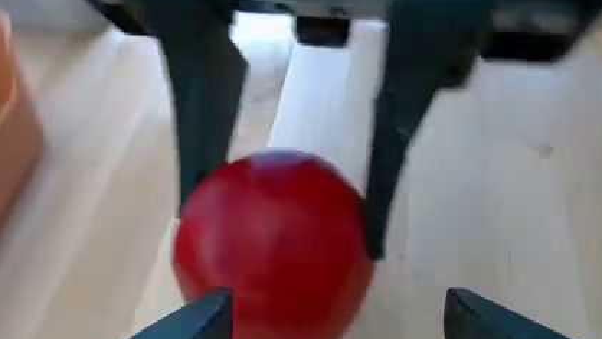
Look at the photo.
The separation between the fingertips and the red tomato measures 1.4 inches.
